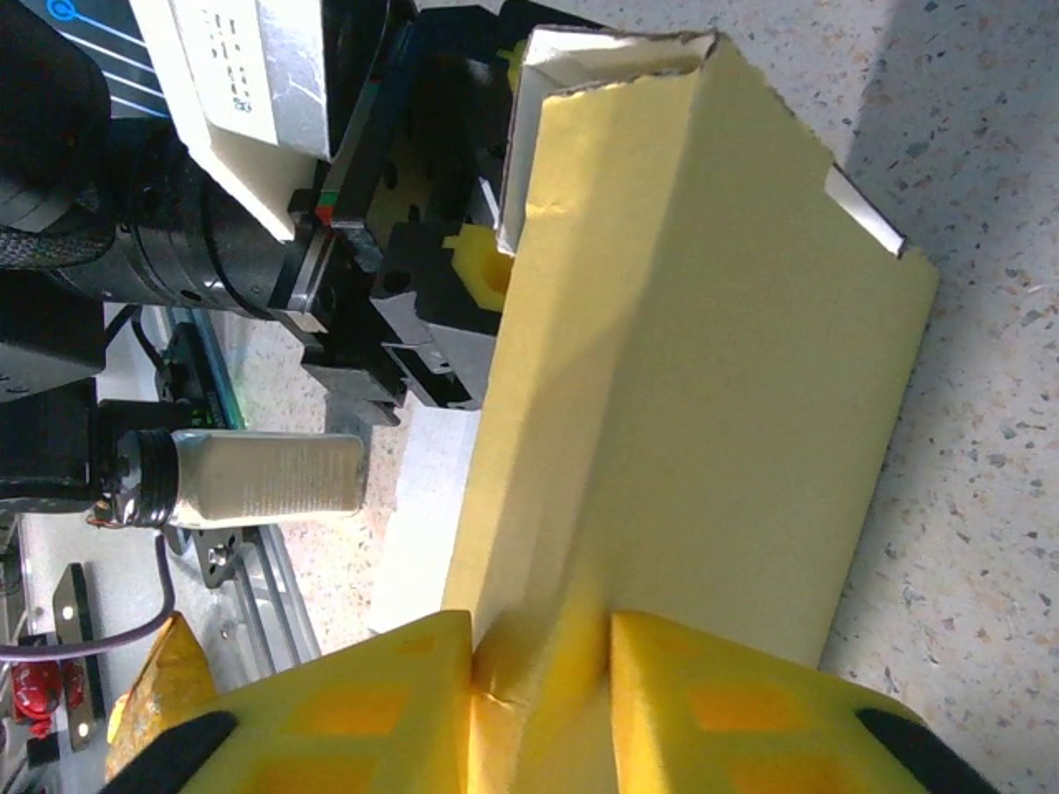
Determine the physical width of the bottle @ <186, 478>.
~4.2 cm
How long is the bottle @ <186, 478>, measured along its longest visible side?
~10.8 cm
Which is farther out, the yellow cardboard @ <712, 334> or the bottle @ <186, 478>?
the bottle
